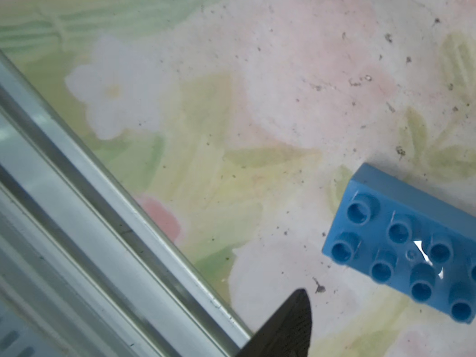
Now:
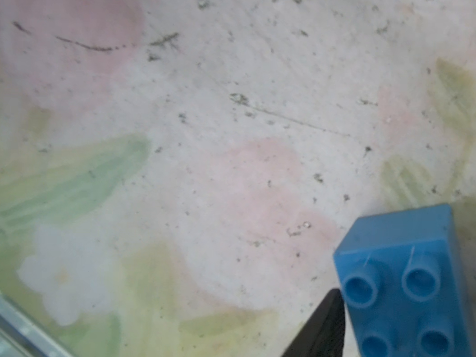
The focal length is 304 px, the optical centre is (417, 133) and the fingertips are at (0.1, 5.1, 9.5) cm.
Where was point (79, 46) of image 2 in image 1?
out of view
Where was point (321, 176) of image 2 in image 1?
[391, 37]
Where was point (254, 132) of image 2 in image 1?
out of view
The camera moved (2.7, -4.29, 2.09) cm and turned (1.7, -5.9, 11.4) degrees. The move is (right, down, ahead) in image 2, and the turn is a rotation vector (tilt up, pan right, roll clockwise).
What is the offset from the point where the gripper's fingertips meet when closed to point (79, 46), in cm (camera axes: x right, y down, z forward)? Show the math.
Same point in image 1: out of view, so can't triangulate
Depth ≈ 10.3 cm
Right of the camera ≈ -11.5 cm
Down from the camera ≈ -2.8 cm
From the fingertips = (right, down, depth) - fingertips = (-11.5, -2.8, 10.3) - (0.1, 5.1, 9.5) = (-11.6, -7.9, 0.8) cm
Between the fingers? no
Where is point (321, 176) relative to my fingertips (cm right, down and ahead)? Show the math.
Same point in image 1: (391, 37)
Lens distortion: small, but non-square pixels can throw off triangulation
Depth ≈ 9.9 cm
Right of the camera = (x - centre x) × depth / focal length = (321 - 417) × 9.9 / 304 = -3.1 cm
Down from the camera = (y - centre y) × depth / focal length = (176 - 133) × 9.9 / 304 = 1.4 cm
From the fingertips = (right, down, depth) - fingertips = (-3.1, 1.4, 9.9) - (0.1, 5.1, 9.5) = (-3.2, -3.7, 0.4) cm
Between the fingers? no
